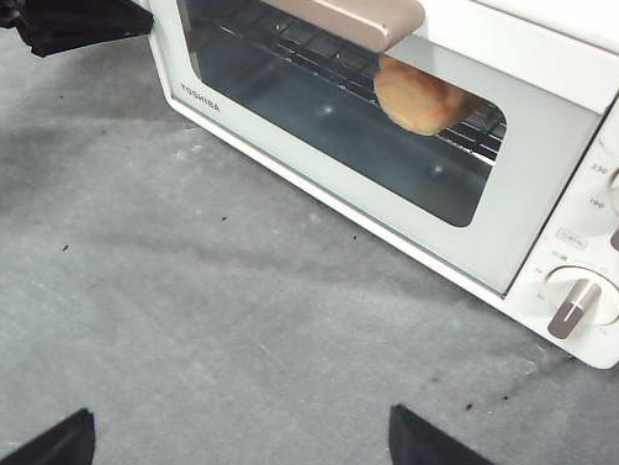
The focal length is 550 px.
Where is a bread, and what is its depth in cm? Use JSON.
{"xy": [426, 105], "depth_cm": 28.9}
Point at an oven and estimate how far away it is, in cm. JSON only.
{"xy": [506, 200], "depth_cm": 27.6}
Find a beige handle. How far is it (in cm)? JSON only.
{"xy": [374, 22], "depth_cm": 22.6}
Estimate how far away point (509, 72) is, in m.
0.225
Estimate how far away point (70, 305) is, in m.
0.402
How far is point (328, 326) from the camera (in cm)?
37.2
